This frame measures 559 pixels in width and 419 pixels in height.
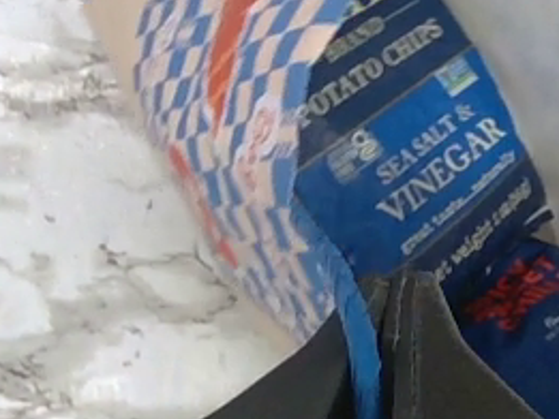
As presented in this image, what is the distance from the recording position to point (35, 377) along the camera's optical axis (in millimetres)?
516

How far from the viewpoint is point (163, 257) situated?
51.9cm

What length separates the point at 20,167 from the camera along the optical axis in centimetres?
50.6

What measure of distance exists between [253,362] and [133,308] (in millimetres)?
79

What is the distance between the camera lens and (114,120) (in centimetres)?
50.9

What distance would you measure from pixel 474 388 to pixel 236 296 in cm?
44.1

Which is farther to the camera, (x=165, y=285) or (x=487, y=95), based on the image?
(x=165, y=285)

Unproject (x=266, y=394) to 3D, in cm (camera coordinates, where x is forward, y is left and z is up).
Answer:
(9.1, 0.1, -2.0)

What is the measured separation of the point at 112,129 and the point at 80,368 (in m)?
0.141

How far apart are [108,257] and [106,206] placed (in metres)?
0.030

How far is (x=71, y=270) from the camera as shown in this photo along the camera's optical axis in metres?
0.513

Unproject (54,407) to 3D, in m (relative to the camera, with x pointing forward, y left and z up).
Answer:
(0.519, 0.127, -0.114)

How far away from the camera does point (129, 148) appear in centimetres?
51.1

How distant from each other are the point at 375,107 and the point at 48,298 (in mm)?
229

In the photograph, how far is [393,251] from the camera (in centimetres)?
40.4

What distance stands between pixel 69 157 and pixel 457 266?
235mm

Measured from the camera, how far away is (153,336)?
20.55 inches

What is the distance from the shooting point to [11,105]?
503mm

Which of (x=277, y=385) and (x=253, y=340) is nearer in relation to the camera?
(x=277, y=385)

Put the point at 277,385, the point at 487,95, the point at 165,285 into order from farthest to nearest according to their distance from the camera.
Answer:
1. the point at 165,285
2. the point at 487,95
3. the point at 277,385

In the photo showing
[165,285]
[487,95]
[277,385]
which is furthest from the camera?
[165,285]

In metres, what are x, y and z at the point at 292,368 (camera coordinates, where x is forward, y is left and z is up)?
(0.099, -0.002, -0.018)

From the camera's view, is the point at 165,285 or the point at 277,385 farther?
the point at 165,285
